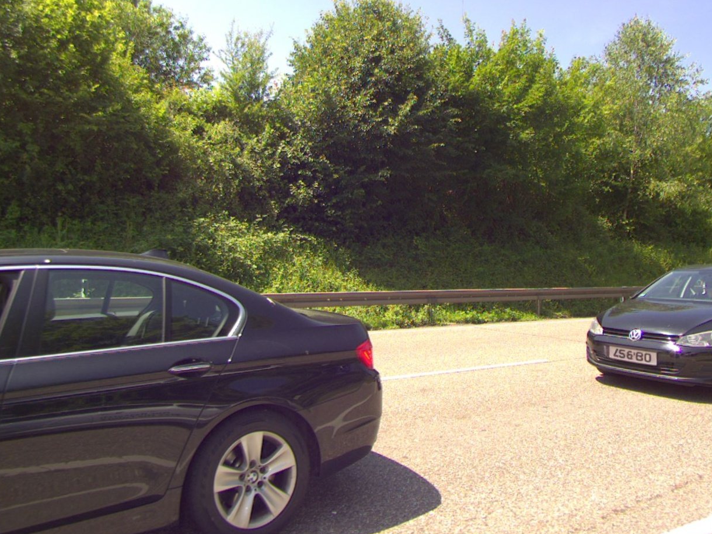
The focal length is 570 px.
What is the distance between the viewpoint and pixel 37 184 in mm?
12378

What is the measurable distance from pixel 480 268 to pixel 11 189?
515 inches

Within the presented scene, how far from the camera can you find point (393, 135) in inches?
658

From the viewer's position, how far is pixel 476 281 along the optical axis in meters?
17.6

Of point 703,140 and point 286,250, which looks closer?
point 286,250

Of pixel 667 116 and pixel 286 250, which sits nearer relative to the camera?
pixel 286 250

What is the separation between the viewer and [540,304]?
17196 millimetres

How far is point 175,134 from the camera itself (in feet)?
47.5

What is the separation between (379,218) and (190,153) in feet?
19.3

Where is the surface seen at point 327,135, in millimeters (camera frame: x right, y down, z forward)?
(-819, -3499, 15738)

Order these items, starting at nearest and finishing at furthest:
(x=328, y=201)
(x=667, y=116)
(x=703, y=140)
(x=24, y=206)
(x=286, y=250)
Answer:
(x=24, y=206) < (x=286, y=250) < (x=328, y=201) < (x=667, y=116) < (x=703, y=140)

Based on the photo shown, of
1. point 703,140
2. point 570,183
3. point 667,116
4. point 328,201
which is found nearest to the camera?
point 328,201

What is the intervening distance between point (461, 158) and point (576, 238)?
6.99m

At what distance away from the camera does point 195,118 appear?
1555 cm

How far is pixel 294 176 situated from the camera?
17.3 meters

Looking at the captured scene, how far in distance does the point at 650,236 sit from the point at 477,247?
1193 cm

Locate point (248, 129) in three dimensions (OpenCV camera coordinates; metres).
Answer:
(-3.18, -3.88, 16.50)

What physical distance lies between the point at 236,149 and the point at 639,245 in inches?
693

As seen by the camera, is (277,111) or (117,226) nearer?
(117,226)

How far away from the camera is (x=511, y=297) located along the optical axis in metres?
17.8

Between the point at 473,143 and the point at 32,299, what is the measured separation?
18.3m

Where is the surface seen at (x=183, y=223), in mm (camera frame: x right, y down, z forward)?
(-4353, -1038, 14129)

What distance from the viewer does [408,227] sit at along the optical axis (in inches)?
747
